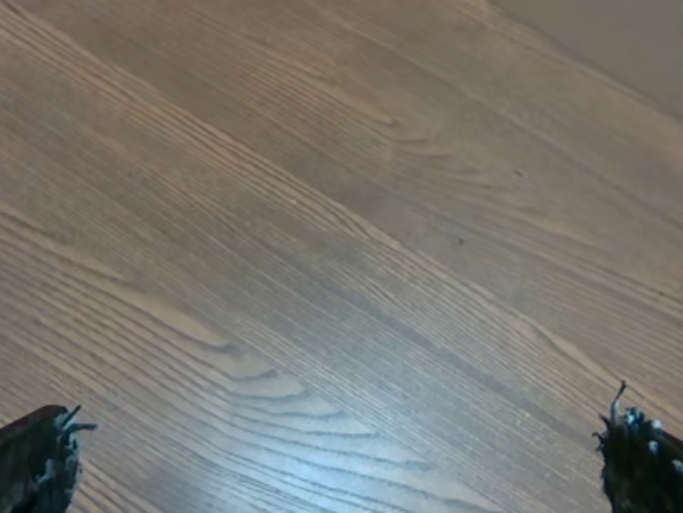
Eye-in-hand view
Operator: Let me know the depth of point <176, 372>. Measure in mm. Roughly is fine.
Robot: 409 millimeters
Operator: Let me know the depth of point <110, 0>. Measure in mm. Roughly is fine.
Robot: 534 millimeters
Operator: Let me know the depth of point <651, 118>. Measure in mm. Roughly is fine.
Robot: 661 millimeters
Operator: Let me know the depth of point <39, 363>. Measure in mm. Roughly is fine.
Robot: 388 millimeters
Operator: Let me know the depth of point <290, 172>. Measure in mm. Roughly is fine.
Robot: 503 millimeters
